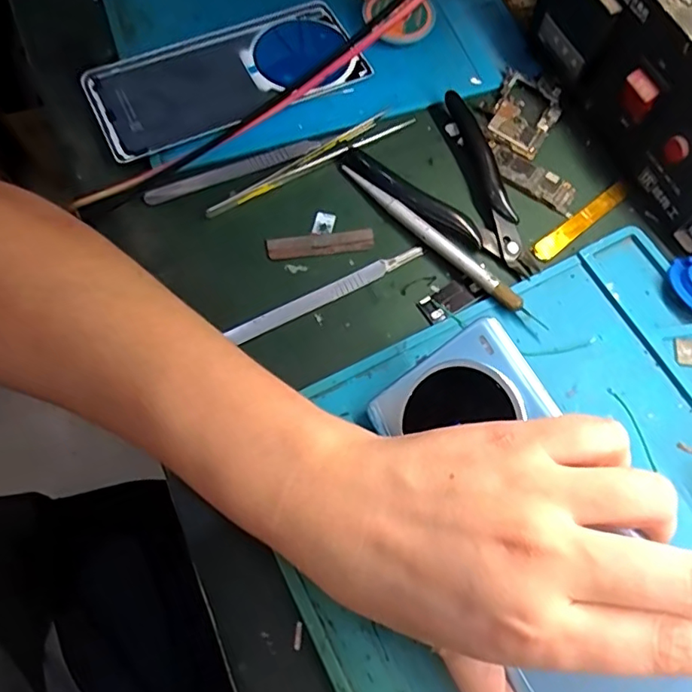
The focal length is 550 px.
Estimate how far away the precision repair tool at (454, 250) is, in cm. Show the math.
Edges: (340, 165), (548, 328)
Real size across the view ≈ 14.4 cm
Size in the image = √((548 - 340)² + (328 - 165)²) = 264 px
Depth = focal length × real size / size in the image = 550 × 14.4 / 264 = 30.0 cm
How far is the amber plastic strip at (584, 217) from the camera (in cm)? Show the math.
Edges: (535, 257), (624, 186)
Real size across the view ≈ 6.5 cm
Size in the image = √((624 - 535)² + (257 - 186)²) = 114 px
Depth = focal length × real size / size in the image = 550 × 6.5 / 114 = 31.4 cm
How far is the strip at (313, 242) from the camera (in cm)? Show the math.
Edges: (266, 251), (373, 238)
Real size across the view ≈ 5.9 cm
Size in the image = √((373 - 266)² + (251 - 238)²) = 108 px
Depth = focal length × real size / size in the image = 550 × 5.9 / 108 = 30.0 cm
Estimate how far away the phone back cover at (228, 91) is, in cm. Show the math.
Edges: (97, 121), (348, 36)
Real size across the view ≈ 16.3 cm
Size in the image = √((348 - 97)² + (121 - 36)²) = 265 px
Depth = focal length × real size / size in the image = 550 × 16.3 / 265 = 33.8 cm
